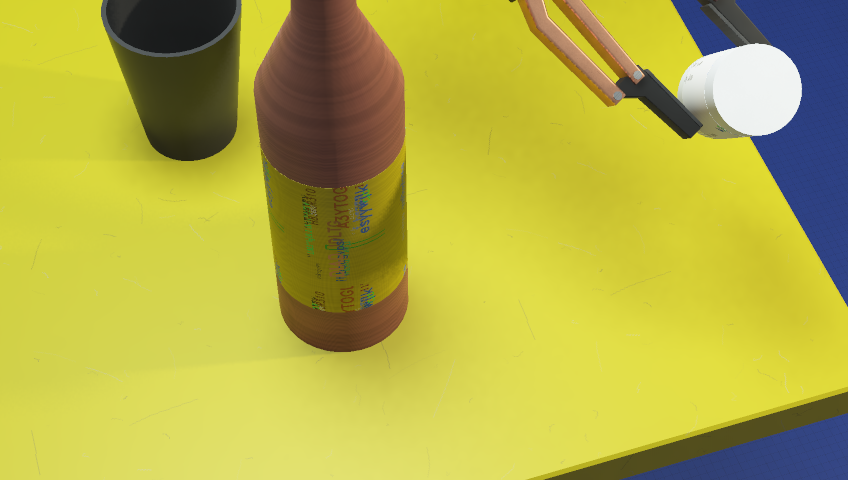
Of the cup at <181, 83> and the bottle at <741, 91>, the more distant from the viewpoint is the cup.
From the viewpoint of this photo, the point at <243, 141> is 108.9 centimeters away.
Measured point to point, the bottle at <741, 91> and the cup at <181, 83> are 33.5 centimeters apart.
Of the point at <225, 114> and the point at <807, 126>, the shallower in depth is the point at <225, 114>.
